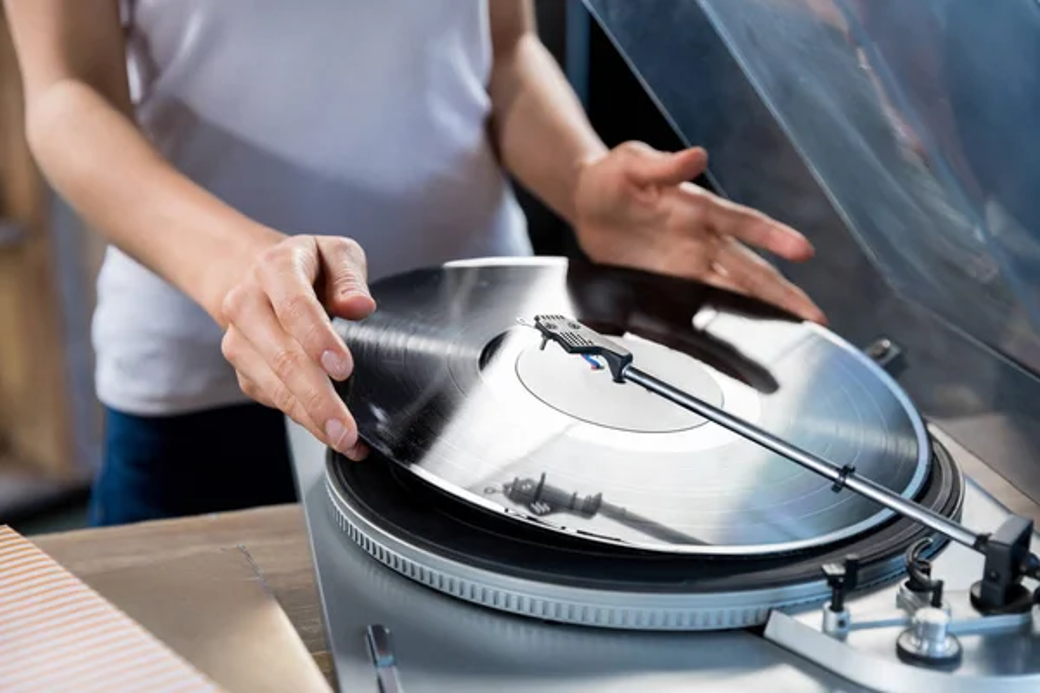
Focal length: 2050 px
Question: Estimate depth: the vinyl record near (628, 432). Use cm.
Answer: ~102.7 centimeters

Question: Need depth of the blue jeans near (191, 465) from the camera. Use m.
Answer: ~1.440 meters

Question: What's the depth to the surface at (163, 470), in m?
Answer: ~1.440 meters

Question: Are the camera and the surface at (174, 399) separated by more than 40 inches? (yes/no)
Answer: Yes

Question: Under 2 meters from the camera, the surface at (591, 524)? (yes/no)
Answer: Yes

